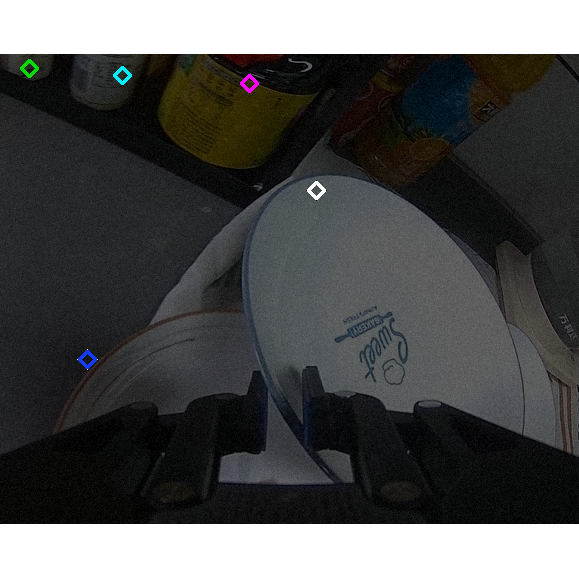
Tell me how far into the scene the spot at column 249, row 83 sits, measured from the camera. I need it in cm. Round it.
Relative to the camera, the spot at column 249, row 83 sits at a depth of 20 cm.
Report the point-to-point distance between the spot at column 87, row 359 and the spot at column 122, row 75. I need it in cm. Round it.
From the spot at column 87, row 359 to the spot at column 122, row 75 it is 19 cm.
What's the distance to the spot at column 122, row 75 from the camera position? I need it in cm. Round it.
Relative to the camera, the spot at column 122, row 75 sits at a depth of 23 cm.
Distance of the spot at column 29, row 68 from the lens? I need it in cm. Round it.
The image puts the spot at column 29, row 68 at a depth of 21 cm.
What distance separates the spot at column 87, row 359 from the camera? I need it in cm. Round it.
Measured from the camera, the spot at column 87, row 359 is 19 cm away.
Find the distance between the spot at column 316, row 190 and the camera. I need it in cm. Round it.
The camera sees the spot at column 316, row 190 at a depth of 21 cm.
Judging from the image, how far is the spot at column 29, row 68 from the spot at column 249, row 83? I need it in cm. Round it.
The vector from the spot at column 29, row 68 to the spot at column 249, row 83 has a length of 18 cm.
